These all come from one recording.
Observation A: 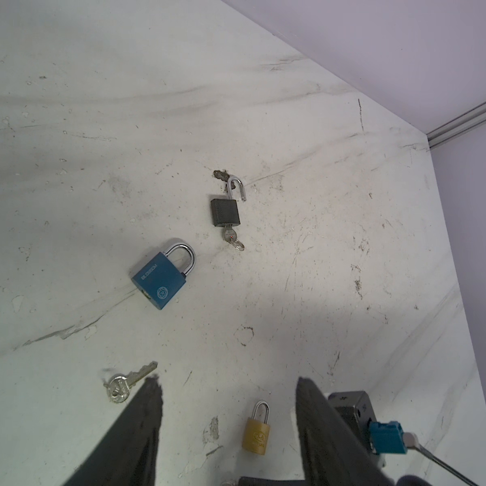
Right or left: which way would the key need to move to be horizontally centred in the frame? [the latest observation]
right
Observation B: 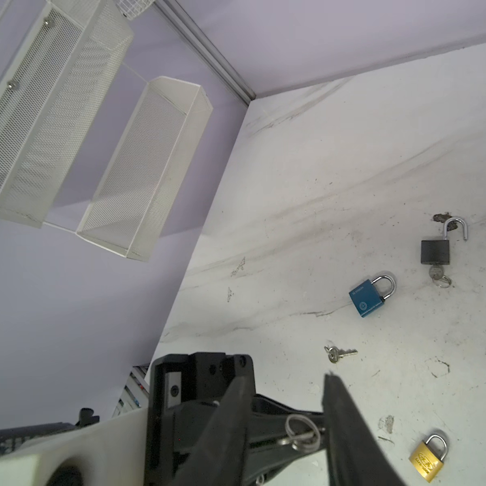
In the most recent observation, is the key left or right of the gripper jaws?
right
